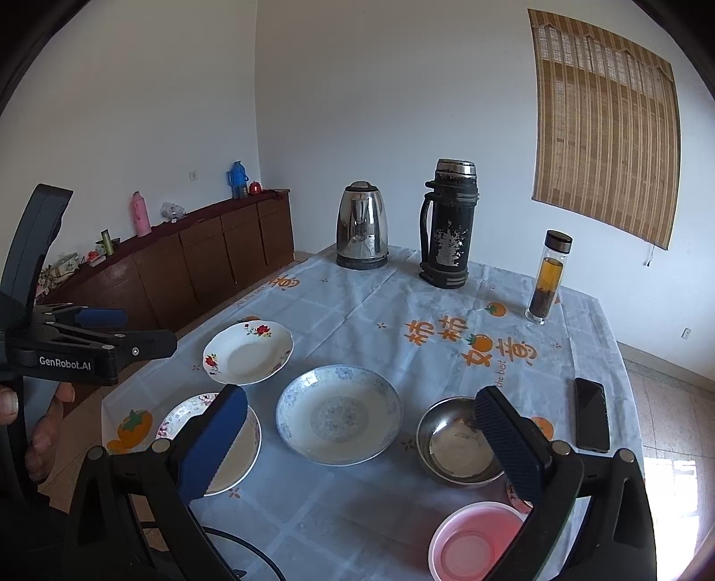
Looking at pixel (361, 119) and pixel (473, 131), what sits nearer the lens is pixel (473, 131).
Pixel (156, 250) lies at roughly 5.0 feet from the camera.
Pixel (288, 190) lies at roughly 8.2 feet from the camera.
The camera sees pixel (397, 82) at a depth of 4.9 feet.
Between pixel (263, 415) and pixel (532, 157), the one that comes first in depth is pixel (263, 415).
